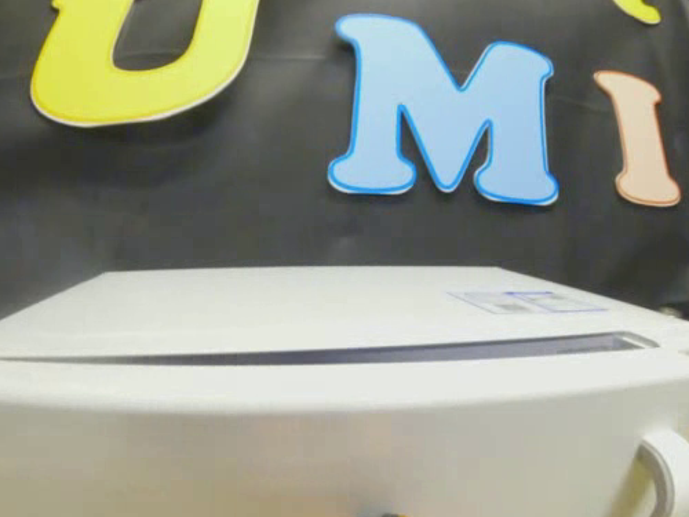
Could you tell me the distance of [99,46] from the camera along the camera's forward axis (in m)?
0.46

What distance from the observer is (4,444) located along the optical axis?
105 millimetres

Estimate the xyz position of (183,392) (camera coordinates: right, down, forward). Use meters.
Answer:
(-0.047, 0.042, 0.116)

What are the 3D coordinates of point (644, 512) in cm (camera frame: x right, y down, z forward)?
(14.5, 13.3, 14.1)

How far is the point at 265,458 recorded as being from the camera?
11.7 centimetres

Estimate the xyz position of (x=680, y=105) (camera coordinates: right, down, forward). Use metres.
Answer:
(0.711, -0.421, 0.704)

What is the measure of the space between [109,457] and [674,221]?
910 millimetres

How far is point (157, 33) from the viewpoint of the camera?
48.3cm

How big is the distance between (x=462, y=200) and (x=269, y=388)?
0.52 metres

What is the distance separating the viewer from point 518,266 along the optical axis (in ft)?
1.99

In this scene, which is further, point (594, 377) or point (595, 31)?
point (595, 31)

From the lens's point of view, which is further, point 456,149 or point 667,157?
point 667,157

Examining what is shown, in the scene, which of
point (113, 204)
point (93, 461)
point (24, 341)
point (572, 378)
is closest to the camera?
point (93, 461)

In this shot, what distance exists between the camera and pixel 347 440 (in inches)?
4.70

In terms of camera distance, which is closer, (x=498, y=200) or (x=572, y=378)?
(x=572, y=378)

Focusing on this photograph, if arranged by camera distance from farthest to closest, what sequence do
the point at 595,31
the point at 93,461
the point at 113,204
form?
the point at 595,31 → the point at 113,204 → the point at 93,461

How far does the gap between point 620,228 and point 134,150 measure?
74.1cm

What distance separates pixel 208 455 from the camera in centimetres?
11.5

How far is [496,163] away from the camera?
0.60m

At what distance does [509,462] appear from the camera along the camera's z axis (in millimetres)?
127

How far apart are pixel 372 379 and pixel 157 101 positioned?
0.51m

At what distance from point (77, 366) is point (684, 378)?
0.23 metres

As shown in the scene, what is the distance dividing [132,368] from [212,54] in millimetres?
516
